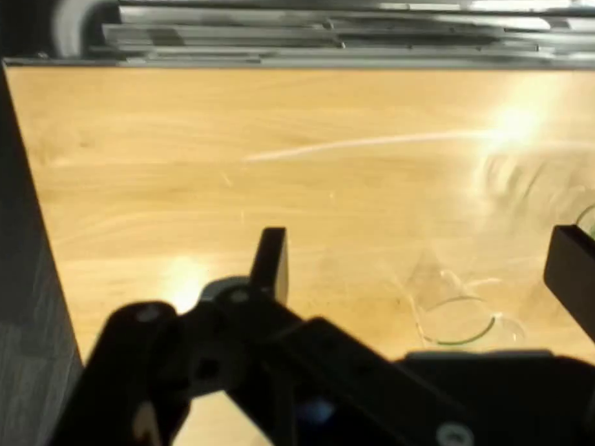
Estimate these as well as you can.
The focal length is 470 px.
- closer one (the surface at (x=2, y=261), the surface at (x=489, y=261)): The surface at (x=489, y=261)
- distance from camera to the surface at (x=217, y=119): 15.1 inches
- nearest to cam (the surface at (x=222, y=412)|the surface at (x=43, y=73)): The surface at (x=43, y=73)
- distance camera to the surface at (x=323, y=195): 16.4 inches
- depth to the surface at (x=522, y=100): 15.5 inches
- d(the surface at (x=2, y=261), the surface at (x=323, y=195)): 54.9 inches
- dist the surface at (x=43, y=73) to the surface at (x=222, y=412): 14.2 inches
